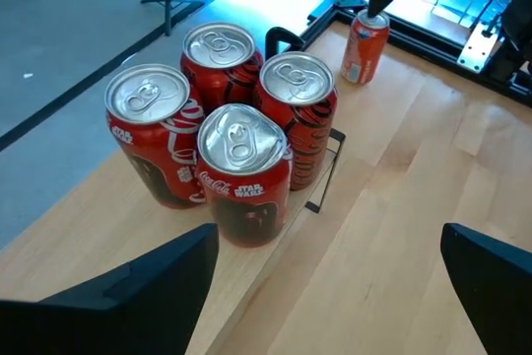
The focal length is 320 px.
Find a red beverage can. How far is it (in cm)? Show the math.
Position in the image: (369, 29)
Endpoints: (347, 42), (381, 51)
Size in pixels = sqrt((381 - 347)^2 + (51 - 42)^2) = 35 px
Physical size: about 5.9 cm
Depth = focal length * physical size / size in pixels = 320 * 5.9 / 35 = 53.9 cm
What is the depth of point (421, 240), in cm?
46.8
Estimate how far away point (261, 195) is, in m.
0.202
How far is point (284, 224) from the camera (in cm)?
30.3
